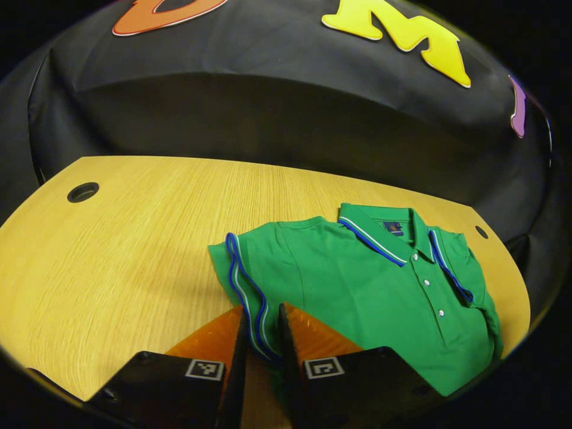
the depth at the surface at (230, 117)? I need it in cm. 21.3 centimeters.
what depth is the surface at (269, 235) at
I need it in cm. 17.2 centimeters.
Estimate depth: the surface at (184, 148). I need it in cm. 23.5 centimeters.
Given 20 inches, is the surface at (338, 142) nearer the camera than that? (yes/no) Yes.
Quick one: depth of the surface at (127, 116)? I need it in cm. 17.3 centimeters.
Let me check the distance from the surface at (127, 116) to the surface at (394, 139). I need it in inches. 16.8 inches.
